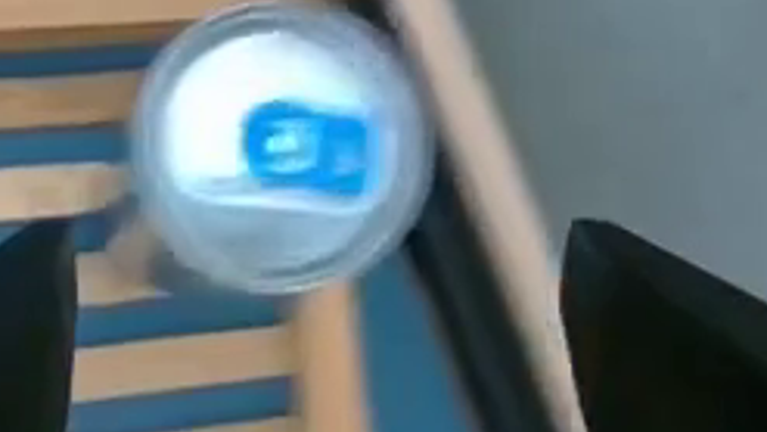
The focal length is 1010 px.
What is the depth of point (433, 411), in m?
0.303
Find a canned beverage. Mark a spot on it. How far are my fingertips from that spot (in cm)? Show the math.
Where the fingertips would meet: at (337, 268), depth ≈ 10.9 cm
Canned beverage: at (281, 125), depth ≈ 16.8 cm
Ahead = object depth - fingertip depth = 16.8 - 10.9 = 5.9 cm
Right of the fingertips ≈ -0.4 cm
Down from the fingertips ≈ -1.4 cm
Total distance = √(ahead² + right² + down²) = √(5.9² + (-0.4)² + (-1.4)²) = 6.1 cm
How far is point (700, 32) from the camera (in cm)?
122.3
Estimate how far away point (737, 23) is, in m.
1.237
